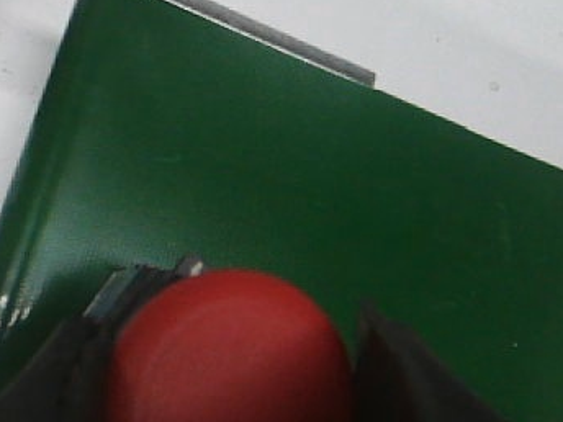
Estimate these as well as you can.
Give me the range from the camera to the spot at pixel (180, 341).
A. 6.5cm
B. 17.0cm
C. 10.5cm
C
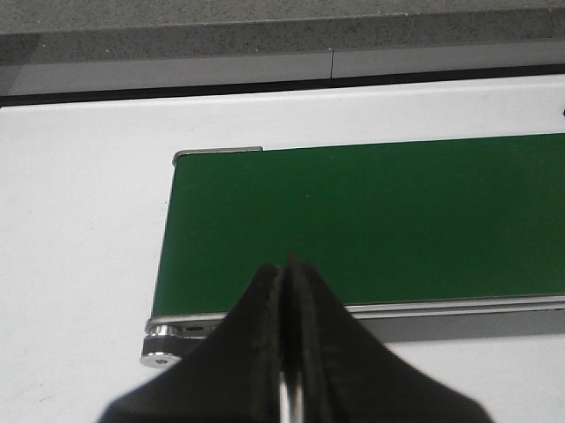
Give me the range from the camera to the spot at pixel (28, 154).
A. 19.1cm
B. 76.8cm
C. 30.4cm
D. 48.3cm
D
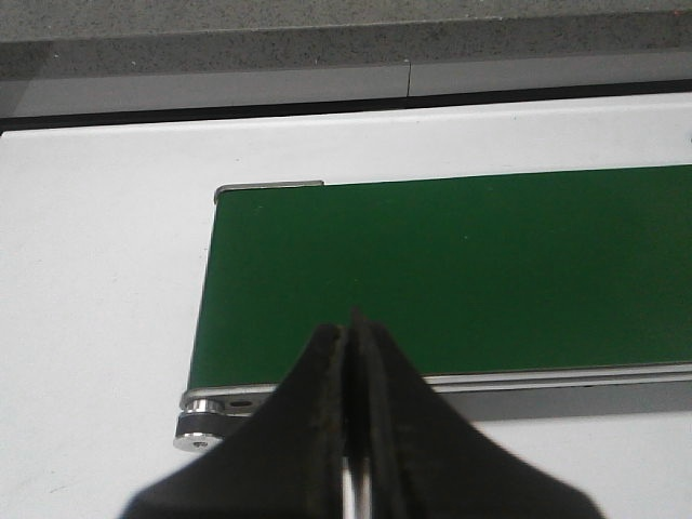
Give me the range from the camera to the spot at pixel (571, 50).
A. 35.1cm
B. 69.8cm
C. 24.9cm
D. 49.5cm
D
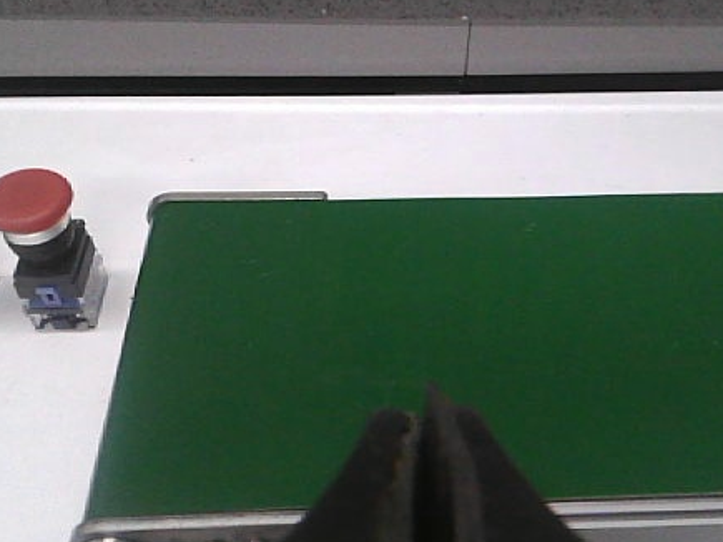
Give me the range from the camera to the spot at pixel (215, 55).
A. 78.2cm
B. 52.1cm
B
